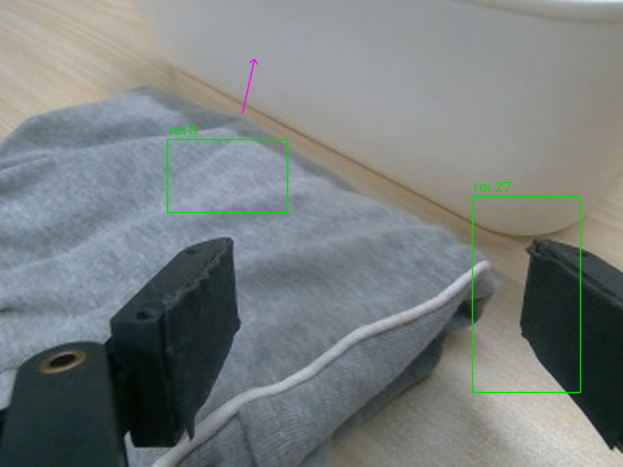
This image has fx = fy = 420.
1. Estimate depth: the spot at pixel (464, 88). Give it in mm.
117 mm
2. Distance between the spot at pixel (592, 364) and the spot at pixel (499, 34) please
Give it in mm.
76 mm
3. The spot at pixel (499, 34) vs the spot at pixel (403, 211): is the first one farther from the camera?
no
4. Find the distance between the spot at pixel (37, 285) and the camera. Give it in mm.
165 mm
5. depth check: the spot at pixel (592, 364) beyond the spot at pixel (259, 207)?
no
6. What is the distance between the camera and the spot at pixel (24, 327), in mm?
149 mm
